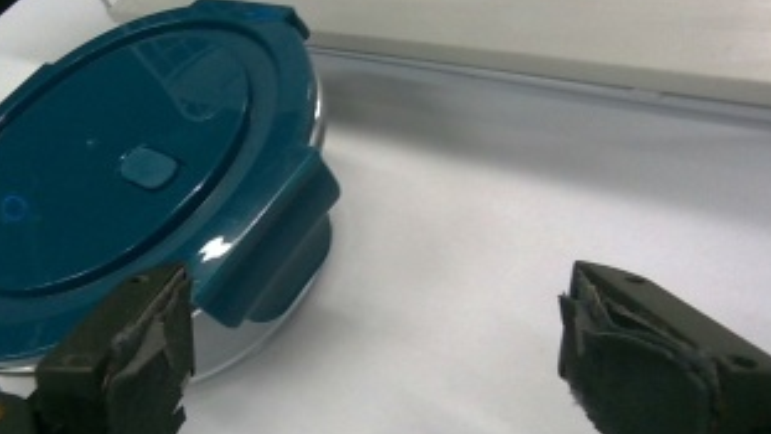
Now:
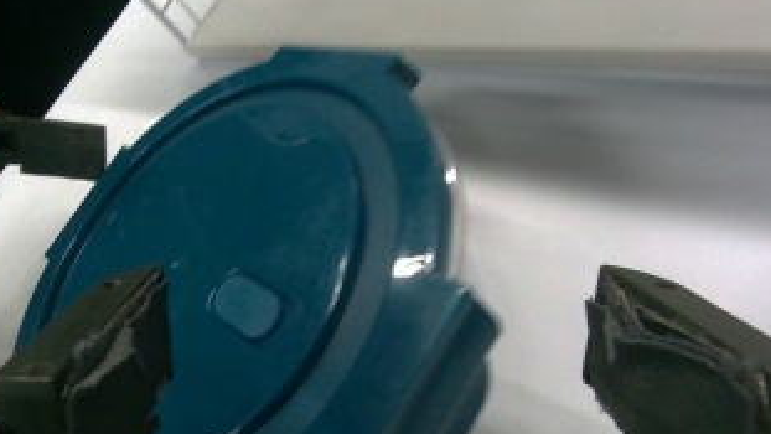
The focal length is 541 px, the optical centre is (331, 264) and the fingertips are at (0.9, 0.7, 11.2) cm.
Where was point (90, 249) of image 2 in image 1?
[6, 134]
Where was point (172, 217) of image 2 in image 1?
[88, 112]
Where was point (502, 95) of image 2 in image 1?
[380, 78]
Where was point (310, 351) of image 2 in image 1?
[195, 191]
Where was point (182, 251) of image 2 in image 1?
[95, 134]
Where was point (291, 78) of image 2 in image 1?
[203, 19]
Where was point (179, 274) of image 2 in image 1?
[93, 149]
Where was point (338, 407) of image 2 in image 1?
[212, 225]
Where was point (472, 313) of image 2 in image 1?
[319, 173]
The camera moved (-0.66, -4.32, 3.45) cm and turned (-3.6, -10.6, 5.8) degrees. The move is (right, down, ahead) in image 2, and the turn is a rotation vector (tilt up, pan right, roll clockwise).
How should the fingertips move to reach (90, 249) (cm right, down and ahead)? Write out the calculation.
In image 1: (6, 134)
Lens distortion: small
Without the rotation = (6, 134) rotated by (3.6, 10.6, -5.8) degrees = (114, 137)
Parallax in y = 137 - 249 = -112 px
Pixels from centre = 137 - 264 = -127 px
Depth = (focal length * move down - pixels from centre * move ahead) / parallax = (541 * (-4.32) - (-127) * 3.45) / (-112) = (-2337.12 - (-438.15)) / (-112) = -1898.97 / (-112) = 17.0 cm
Right of the camera = (x - centre x) * depth / focal length = (90 - 331) * 17.0 / 541 = -7.6 cm
Down from the camera = (y - centre y) * depth / focal length = (249 - 264) * 17.0 / 541 = -0.5 cm
Offset = (right, down, depth) - fingertips = (-7.6, -0.5, 17.0) - (0.9, 0.7, 11.2) = (-8.5, -1.2, 5.8) cm
Between the fingers? no
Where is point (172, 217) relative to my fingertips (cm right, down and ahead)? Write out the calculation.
In image 1: (88, 112)
Lens distortion: small
Without the rotation = (88, 112) rotated by (3.6, 10.6, -5.8) degrees = (182, 105)
Parallax in y = 105 - 217 = -112 px
Pixels from centre = 105 - 264 = -159 px
Depth = (focal length * move down - pixels from centre * move ahead) / parallax = (541 * (-4.32) - (-159) * 3.45) / (-112) = (-2337.12 - (-548.55)) / (-112) = -1788.57 / (-112) = 16.0 cm
Right of the camera = (x - centre x) * depth / focal length = (172 - 331) * 16.0 / 541 = -4.7 cm
Down from the camera = (y - centre y) * depth / focal length = (217 - 264) * 16.0 / 541 = -1.4 cm
Offset = (right, down, depth) - fingertips = (-4.7, -1.4, 16.0) - (0.9, 0.7, 11.2) = (-5.6, -2.1, 4.8) cm
Between the fingers? no
